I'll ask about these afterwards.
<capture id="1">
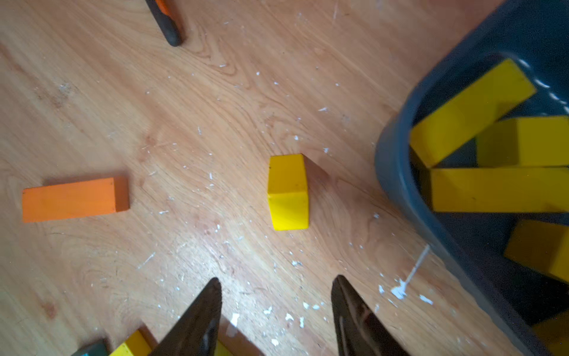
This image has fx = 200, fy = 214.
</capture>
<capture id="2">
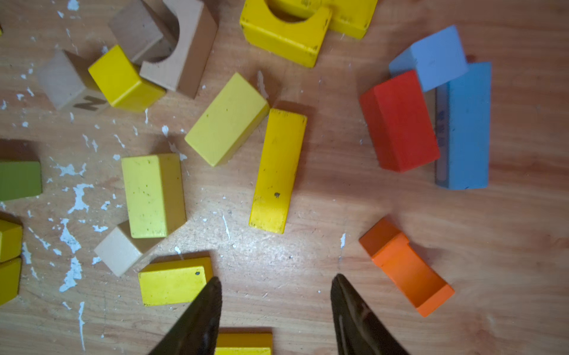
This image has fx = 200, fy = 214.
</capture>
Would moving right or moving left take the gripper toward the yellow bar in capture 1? right
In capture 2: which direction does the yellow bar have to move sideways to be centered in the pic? right
